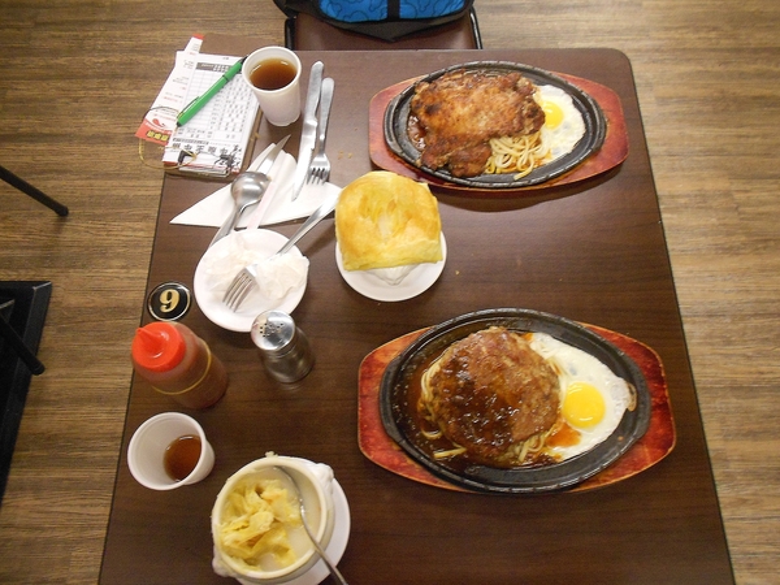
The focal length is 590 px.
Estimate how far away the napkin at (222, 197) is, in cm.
75.5
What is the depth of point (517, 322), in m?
0.61
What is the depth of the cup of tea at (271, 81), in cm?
77.1
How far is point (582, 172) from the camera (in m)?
0.75
